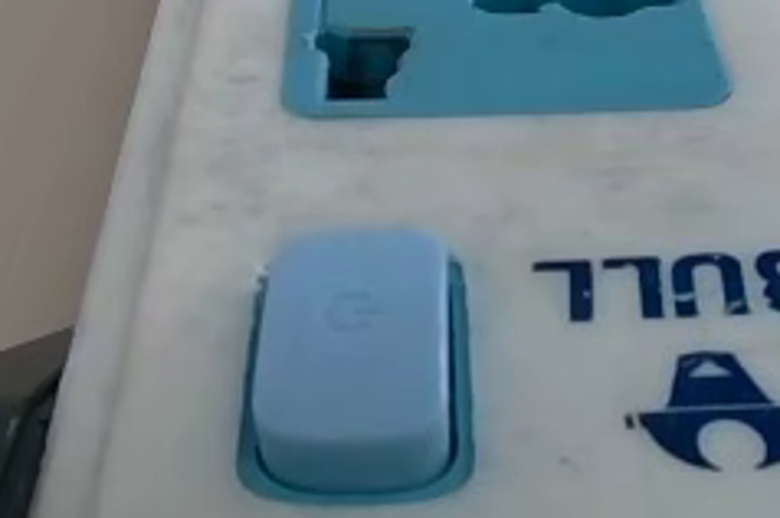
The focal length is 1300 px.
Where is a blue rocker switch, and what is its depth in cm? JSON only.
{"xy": [355, 313], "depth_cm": 7.3}
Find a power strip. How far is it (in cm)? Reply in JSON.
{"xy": [552, 509], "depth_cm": 6.7}
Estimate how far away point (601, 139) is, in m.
0.089
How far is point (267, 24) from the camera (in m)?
0.104
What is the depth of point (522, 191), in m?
0.085
